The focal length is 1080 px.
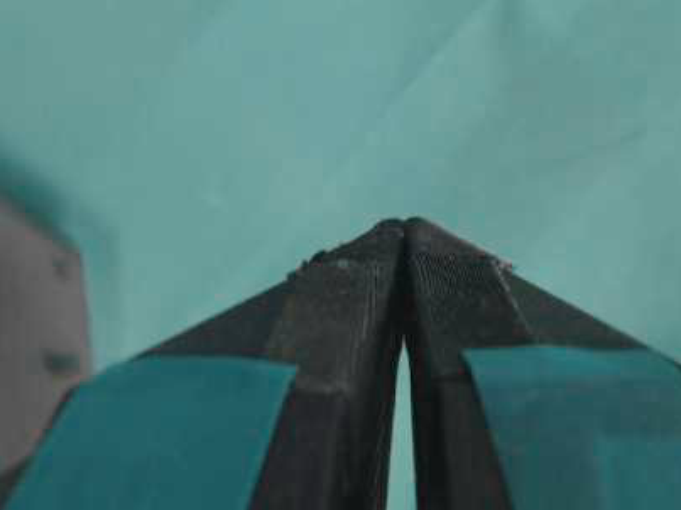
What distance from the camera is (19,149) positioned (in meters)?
0.400

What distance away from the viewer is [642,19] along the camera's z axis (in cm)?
43.8

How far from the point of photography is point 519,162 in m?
0.450

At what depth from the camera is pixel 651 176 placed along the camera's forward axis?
18.36 inches

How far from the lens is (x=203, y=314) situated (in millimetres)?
444

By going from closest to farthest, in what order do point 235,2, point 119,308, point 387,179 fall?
point 119,308
point 235,2
point 387,179

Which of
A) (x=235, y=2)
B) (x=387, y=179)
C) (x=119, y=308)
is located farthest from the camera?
(x=387, y=179)

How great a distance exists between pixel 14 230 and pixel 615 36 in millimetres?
249

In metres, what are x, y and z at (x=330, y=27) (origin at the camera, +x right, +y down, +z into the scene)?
(-0.004, -0.087, 0.410)

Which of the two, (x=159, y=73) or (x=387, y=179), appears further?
(x=387, y=179)

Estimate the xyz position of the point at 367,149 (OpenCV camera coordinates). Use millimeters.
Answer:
(11, -42, 432)

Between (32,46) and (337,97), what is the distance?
0.376 ft

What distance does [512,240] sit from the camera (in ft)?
1.518

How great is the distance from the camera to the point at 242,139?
0.418 m

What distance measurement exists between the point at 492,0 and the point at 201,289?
0.164 meters

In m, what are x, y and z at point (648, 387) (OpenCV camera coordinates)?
(0.019, 0.008, 0.066)

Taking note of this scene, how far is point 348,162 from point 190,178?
0.063 meters

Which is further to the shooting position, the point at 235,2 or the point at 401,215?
the point at 401,215

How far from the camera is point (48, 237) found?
1.312ft

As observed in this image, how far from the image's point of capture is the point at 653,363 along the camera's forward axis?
2.72 inches

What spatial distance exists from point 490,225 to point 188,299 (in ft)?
0.428

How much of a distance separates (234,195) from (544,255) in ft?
0.461

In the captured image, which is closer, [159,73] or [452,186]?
[159,73]
